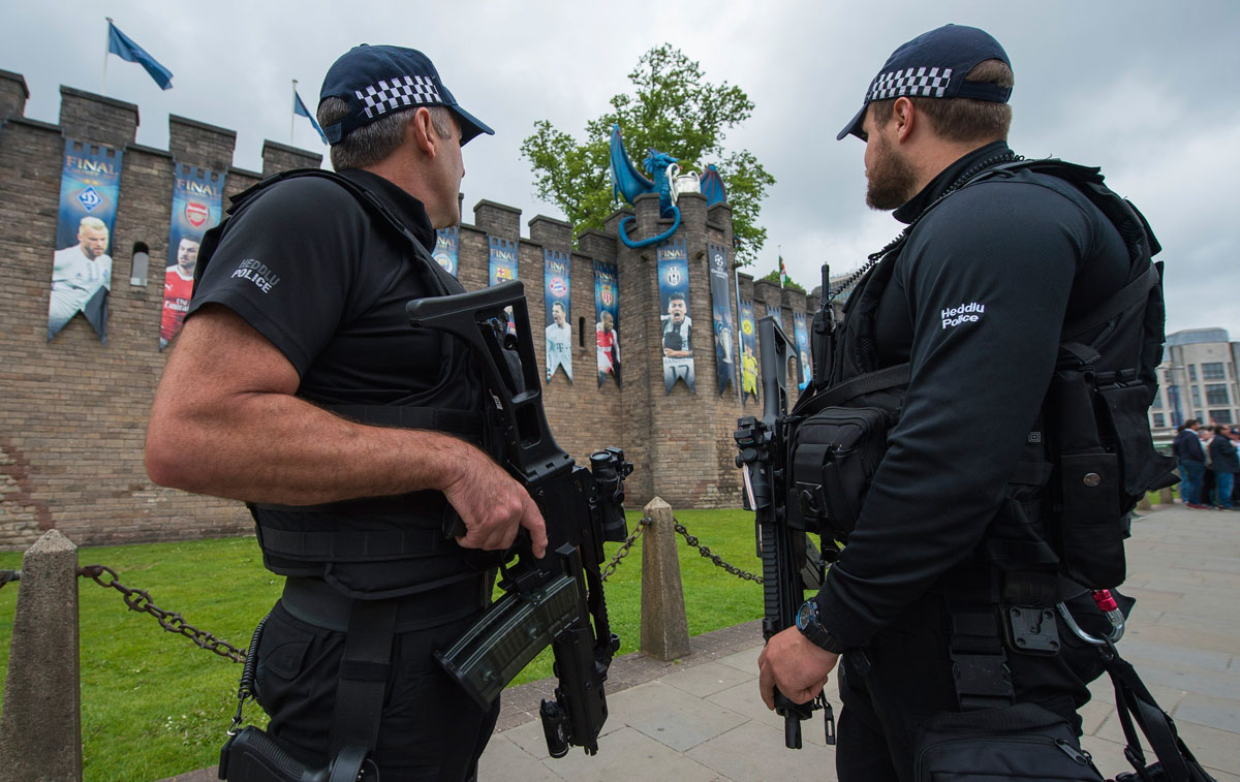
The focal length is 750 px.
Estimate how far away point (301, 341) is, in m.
0.813
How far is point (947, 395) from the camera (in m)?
0.806
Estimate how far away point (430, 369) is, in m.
0.937
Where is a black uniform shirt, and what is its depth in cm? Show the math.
Position in the image: (967, 372)
Endpoints: (863, 644), (1042, 175)
Size in the image = sqrt((1042 - 863)^2 + (644 - 175)^2) = 502 px
Real size ≈ 54.6 cm
Distance from the camera = focal length * real size / size in the image = 750 * 54.6 / 502 = 81.6 cm
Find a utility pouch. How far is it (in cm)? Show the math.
Position in the image: (833, 467)
Endpoints: (808, 531), (858, 408)
Size in the image = sqrt((858 - 808)^2 + (531 - 408)^2) = 133 px
Real size ≈ 16.4 cm
Distance from the camera = focal length * real size / size in the image = 750 * 16.4 / 133 = 92.5 cm
